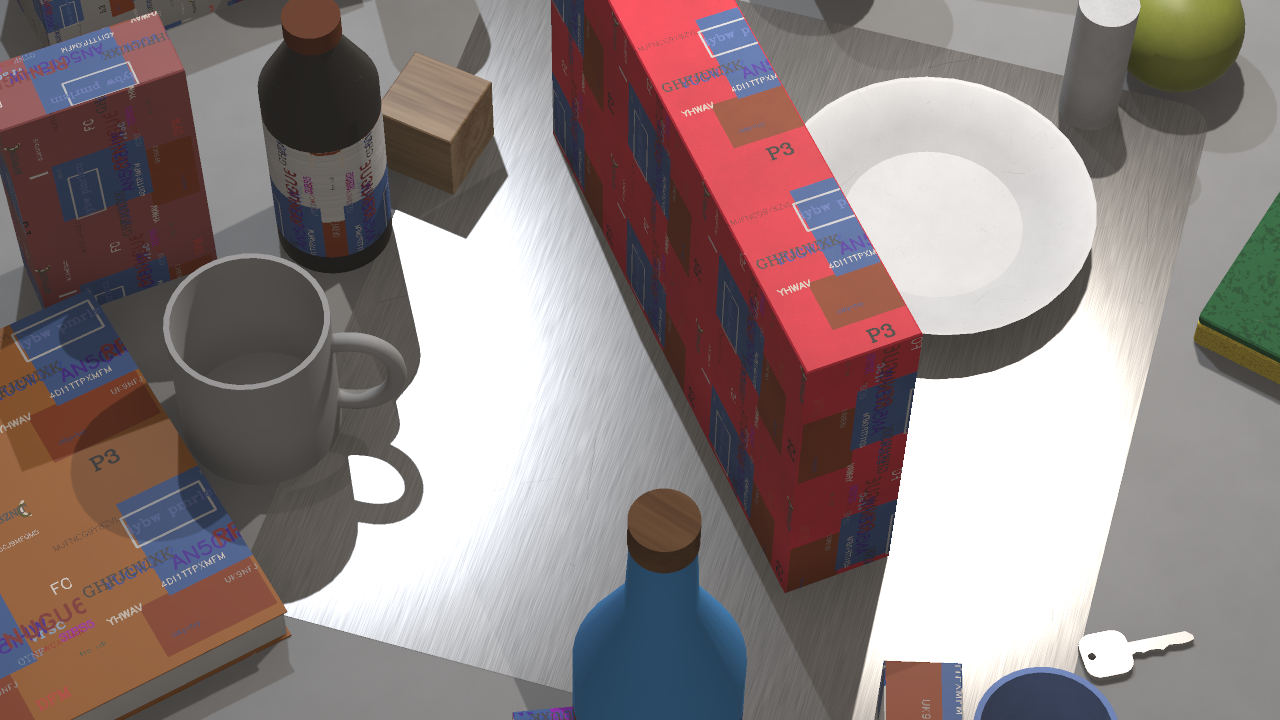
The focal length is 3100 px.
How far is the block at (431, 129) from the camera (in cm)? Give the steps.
Physical size ≈ 6.5 cm
Edges: (412, 177), (457, 69)
Size in the image = √((457 − 412)² + (177 − 69)²) = 117 px
Distance = focal length × physical size ÷ size in the image = 3100 × 6.5 ÷ 117 = 172.2 cm
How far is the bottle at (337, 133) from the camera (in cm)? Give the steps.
Physical size ≈ 6.2 cm
Edges: (265, 141), (383, 129)
Size in the image = √((383 − 265)² + (141 − 129)²) = 119 px
Distance = focal length × physical size ÷ size in the image = 3100 × 6.2 ÷ 119 = 161.5 cm
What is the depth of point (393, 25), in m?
1.788
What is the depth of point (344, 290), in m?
1.683
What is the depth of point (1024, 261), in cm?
169.0
